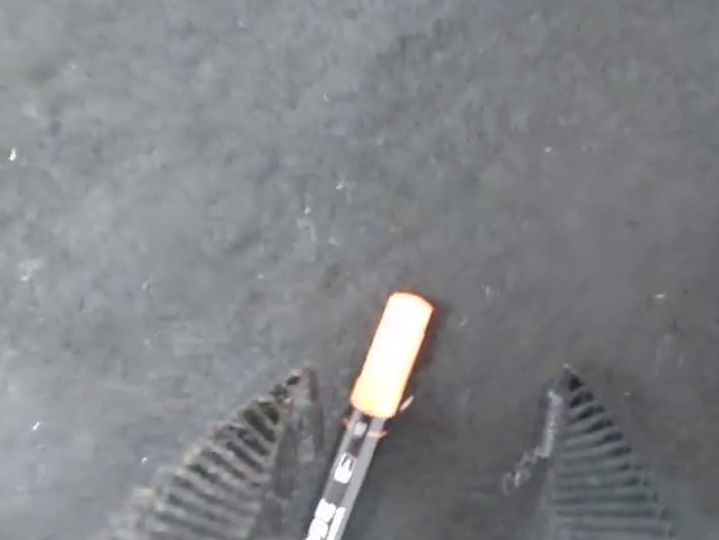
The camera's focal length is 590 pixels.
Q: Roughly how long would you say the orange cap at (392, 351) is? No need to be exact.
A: My estimate is 29 mm.
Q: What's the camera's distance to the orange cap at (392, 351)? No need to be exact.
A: It's about 134 mm away.
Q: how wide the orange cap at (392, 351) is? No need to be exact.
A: Around 11 mm across.
